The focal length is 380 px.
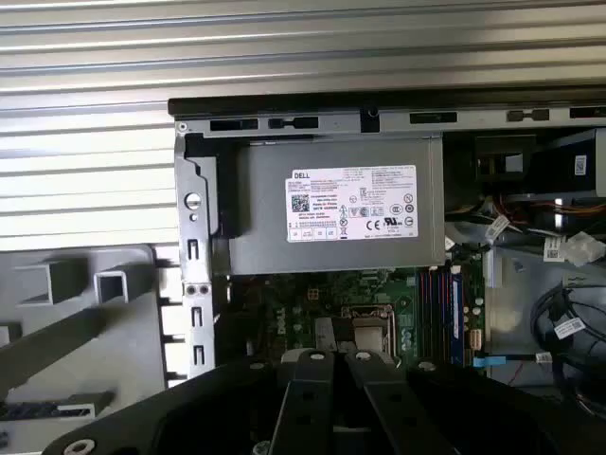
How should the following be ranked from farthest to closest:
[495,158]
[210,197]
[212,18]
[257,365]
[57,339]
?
[212,18], [57,339], [495,158], [210,197], [257,365]

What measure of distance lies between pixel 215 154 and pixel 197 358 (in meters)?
0.116

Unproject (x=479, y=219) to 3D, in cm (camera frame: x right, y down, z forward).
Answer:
(17.1, -1.2, 36.2)

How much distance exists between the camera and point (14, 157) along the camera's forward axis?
14.68 inches

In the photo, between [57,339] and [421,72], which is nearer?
[57,339]

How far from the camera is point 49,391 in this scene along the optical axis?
1.244 feet

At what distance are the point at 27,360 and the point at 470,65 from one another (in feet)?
1.513

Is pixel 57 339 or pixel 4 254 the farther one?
pixel 4 254

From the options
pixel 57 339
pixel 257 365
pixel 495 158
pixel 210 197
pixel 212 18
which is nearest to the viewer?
pixel 257 365

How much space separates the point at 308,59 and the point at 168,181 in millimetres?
183

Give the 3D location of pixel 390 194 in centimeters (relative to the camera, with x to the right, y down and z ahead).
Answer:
(5.2, -2.2, 22.3)

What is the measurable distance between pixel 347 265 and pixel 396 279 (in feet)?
0.529

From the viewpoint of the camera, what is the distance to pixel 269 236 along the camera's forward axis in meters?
0.223

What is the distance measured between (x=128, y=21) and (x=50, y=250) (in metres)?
0.241

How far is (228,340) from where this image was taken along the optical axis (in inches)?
9.00

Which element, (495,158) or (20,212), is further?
(20,212)

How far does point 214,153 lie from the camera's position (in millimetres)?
210

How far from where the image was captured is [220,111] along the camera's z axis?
0.209 m

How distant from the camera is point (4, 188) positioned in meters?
0.375

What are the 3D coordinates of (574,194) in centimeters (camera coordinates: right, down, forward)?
(17.7, -2.4, 24.2)

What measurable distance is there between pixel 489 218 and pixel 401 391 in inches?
12.33

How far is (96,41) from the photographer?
364mm

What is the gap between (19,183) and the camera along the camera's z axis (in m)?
0.374
